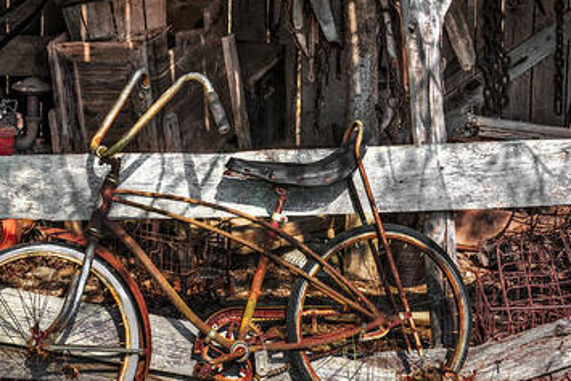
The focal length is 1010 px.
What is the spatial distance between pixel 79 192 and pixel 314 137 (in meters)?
3.24

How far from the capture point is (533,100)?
853cm

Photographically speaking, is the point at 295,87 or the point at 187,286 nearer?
the point at 187,286

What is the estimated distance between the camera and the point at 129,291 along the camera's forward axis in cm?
504

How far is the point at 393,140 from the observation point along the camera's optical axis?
24.3ft

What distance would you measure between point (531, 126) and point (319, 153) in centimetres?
232

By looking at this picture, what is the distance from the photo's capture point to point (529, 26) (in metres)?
8.44

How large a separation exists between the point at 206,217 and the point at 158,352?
30.3 inches

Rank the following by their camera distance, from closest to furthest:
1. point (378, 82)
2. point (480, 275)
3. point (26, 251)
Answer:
point (26, 251), point (480, 275), point (378, 82)

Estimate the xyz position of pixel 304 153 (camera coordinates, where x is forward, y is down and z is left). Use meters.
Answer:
(5.59, -0.20, -0.11)

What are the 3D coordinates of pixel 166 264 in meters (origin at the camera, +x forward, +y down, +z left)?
(6.97, 0.51, 0.82)

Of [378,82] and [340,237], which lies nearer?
[340,237]

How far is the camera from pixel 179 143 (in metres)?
7.01

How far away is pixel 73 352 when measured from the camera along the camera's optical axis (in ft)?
16.4

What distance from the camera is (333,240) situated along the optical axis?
5338mm

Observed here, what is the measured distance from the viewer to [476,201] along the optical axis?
565 centimetres

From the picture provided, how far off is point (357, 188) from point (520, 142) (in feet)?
3.08

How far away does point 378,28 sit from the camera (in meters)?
7.25

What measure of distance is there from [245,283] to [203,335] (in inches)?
69.2

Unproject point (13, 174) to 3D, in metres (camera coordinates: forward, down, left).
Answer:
(5.31, -0.08, 1.43)

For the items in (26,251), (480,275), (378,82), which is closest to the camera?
(26,251)

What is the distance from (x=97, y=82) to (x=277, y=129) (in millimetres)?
2009

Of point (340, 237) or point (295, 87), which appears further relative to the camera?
point (295, 87)
